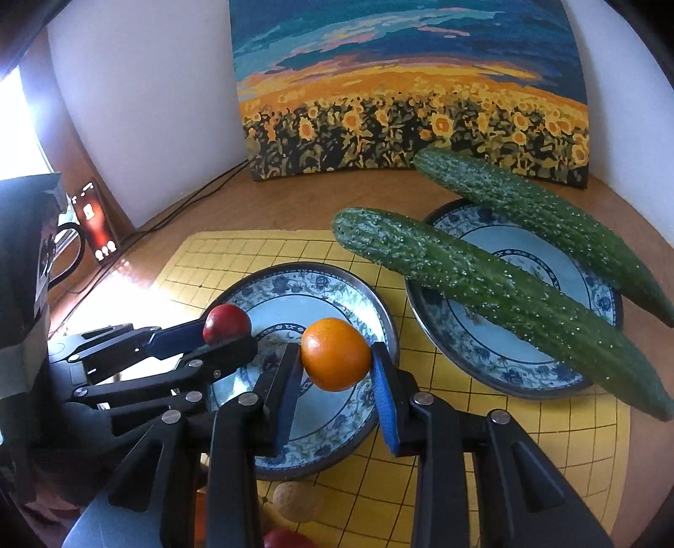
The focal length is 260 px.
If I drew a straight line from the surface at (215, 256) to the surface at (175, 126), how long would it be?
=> 0.31m.
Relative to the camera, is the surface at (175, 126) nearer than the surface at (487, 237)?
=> Nope.
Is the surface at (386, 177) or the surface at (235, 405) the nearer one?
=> The surface at (235, 405).
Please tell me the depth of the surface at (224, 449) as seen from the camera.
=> 0.05m.
